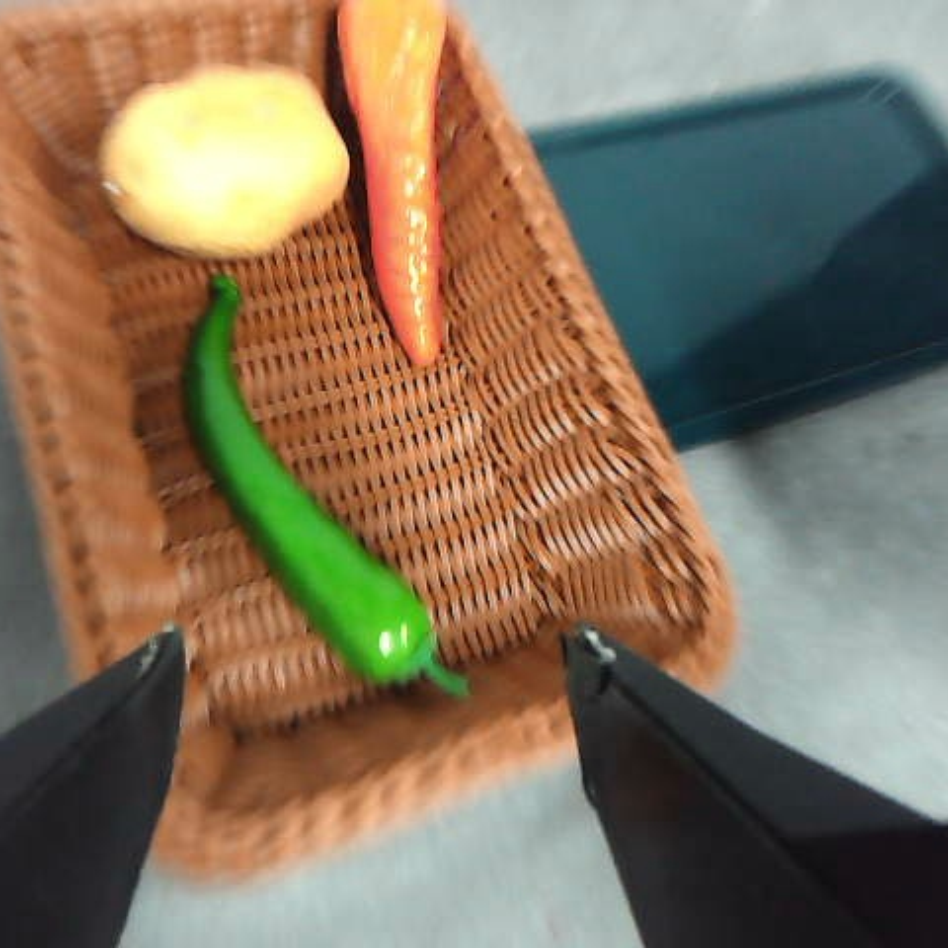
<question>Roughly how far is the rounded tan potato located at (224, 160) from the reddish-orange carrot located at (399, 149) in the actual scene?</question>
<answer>0.068 metres.</answer>
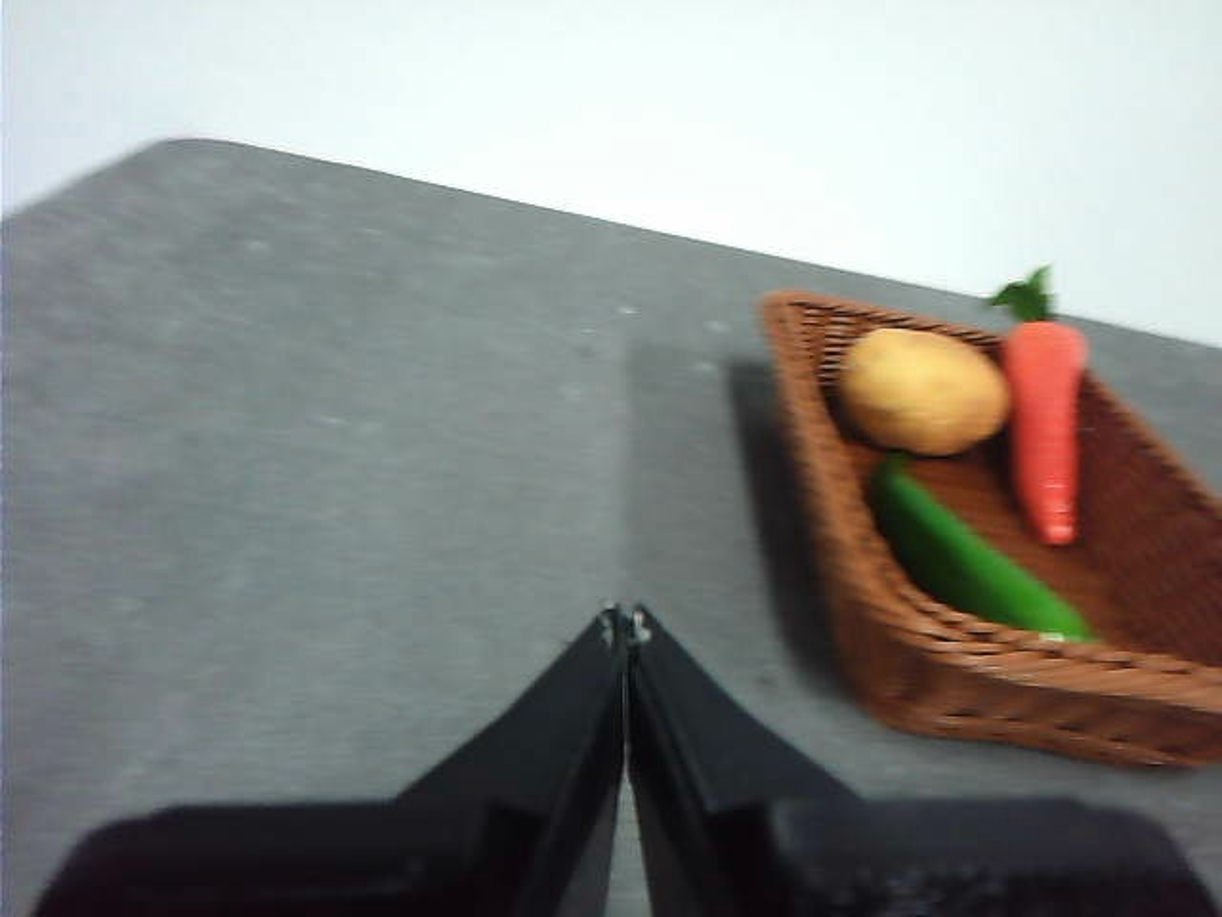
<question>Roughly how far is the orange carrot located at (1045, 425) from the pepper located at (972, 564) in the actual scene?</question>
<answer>0.143 metres.</answer>
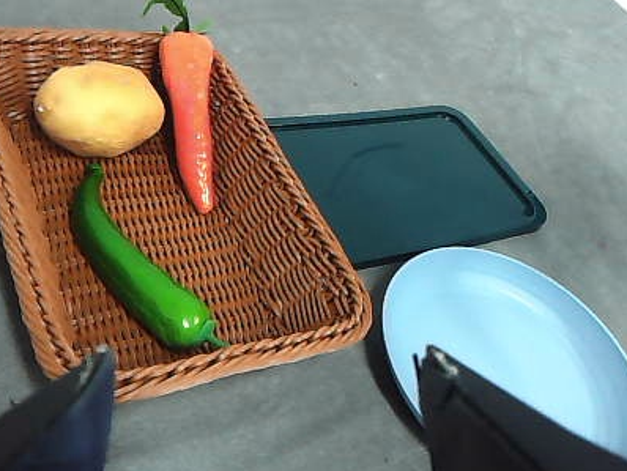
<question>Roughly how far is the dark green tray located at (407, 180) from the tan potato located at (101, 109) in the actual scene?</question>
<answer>0.277 metres.</answer>
